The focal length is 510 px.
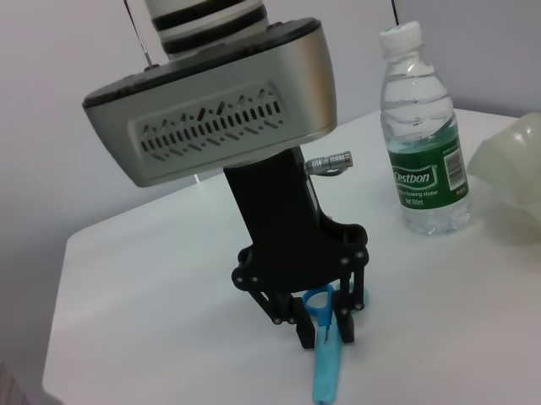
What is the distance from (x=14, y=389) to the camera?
2.795 ft

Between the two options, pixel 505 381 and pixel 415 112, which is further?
pixel 415 112

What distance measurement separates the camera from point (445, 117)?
413 millimetres

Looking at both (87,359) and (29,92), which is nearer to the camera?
(87,359)

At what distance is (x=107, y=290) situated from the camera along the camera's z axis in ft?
1.830

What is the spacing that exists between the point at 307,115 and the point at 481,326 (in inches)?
8.02

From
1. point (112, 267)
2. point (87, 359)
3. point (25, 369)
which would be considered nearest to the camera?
point (87, 359)

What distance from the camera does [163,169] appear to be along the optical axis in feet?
0.779

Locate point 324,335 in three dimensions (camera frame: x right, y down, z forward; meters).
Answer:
(0.034, 0.094, 0.365)

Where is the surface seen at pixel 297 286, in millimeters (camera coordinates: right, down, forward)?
(13, 50, 311)

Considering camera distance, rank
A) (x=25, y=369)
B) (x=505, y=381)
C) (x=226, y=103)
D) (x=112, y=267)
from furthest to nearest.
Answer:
(x=25, y=369) > (x=112, y=267) > (x=505, y=381) > (x=226, y=103)

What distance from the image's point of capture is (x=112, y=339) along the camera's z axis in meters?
0.461

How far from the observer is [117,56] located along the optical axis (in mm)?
744

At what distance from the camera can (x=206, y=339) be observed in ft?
1.360

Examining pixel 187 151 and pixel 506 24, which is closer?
pixel 187 151

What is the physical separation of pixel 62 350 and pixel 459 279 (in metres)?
0.350

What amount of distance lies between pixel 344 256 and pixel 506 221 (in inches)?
8.22

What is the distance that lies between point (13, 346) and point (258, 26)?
2.562 ft

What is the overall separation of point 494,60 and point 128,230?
1.775ft

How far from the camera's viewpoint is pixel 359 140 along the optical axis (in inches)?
30.33

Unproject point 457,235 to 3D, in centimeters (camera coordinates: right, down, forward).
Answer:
(15.6, 2.8, 44.2)

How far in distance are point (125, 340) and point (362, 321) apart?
213mm

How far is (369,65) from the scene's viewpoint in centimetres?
86.2
